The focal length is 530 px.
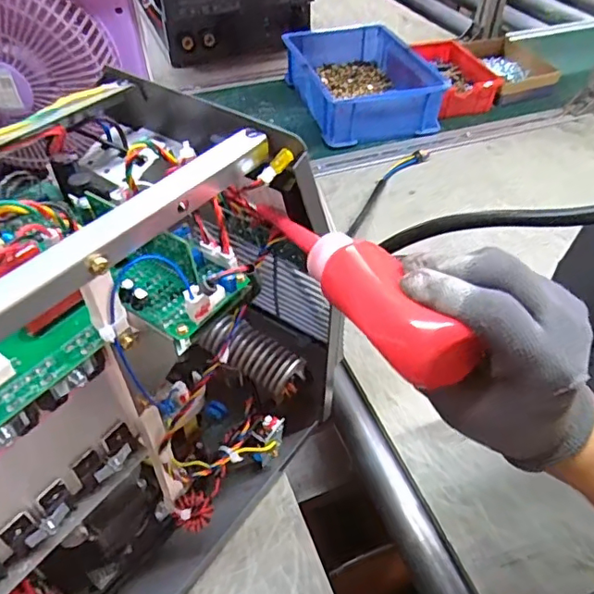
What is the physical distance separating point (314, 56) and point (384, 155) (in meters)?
0.324

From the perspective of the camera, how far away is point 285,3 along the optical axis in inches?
42.47

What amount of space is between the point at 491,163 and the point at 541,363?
678 millimetres

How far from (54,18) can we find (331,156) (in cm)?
43.3

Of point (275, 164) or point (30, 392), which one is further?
point (275, 164)

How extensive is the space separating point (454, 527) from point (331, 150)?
0.616 meters

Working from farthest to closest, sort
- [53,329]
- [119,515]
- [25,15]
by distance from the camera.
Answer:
[25,15]
[119,515]
[53,329]

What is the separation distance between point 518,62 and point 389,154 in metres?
0.444

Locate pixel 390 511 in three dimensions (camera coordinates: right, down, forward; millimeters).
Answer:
(85, 193, 478)

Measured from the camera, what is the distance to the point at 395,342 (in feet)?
0.783

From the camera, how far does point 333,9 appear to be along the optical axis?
1322 mm

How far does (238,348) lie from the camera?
423 mm

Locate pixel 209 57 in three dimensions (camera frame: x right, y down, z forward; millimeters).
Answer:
(-183, -501, 1108)

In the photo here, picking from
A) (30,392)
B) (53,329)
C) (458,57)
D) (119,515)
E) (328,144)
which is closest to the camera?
(30,392)

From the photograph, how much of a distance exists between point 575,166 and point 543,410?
676mm

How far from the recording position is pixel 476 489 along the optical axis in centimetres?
46.3

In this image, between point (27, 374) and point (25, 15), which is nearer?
point (27, 374)

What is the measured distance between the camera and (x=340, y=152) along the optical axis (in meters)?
0.870

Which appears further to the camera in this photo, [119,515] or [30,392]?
[119,515]

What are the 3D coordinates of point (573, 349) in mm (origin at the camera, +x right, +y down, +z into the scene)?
(119, 22, 227)

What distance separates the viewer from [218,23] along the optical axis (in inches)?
42.23

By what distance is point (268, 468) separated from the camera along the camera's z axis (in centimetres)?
46.6

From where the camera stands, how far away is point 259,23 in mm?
1096
